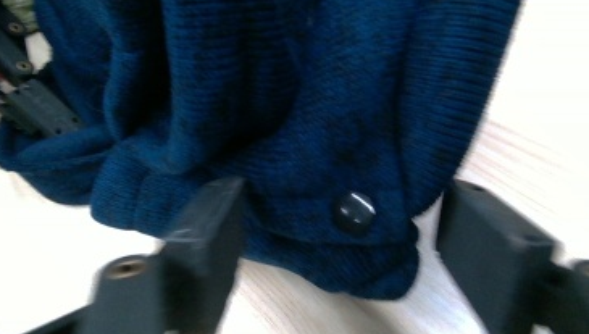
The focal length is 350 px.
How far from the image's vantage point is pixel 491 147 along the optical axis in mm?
176

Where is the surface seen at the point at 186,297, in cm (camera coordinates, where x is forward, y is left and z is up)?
(6.8, 2.1, -2.5)

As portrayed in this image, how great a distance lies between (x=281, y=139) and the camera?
9.5 centimetres

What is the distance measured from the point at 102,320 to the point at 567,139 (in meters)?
0.208

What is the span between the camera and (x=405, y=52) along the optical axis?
0.082 meters

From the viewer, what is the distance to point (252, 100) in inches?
3.67

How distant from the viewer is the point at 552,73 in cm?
19.8

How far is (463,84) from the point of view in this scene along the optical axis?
75 millimetres

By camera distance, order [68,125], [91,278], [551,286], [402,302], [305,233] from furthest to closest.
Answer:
[68,125]
[91,278]
[402,302]
[305,233]
[551,286]

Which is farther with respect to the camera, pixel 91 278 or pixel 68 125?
pixel 68 125

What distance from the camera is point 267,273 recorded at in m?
0.159

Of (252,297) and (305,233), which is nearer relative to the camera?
(305,233)

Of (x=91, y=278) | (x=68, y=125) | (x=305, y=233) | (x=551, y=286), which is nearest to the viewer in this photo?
(x=551, y=286)

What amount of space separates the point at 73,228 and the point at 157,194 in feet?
0.317

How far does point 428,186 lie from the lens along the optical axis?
8.4 cm

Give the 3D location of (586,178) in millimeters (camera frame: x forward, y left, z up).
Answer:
(159, -137, -5)

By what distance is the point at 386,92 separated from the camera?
0.275ft

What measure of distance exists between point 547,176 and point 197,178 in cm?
15.9

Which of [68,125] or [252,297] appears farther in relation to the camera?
[68,125]

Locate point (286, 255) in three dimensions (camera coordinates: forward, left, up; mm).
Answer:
(107, 2, -27)

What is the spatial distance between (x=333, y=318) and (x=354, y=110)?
0.096 metres

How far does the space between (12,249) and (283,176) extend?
18.1 cm

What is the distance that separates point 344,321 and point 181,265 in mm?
97
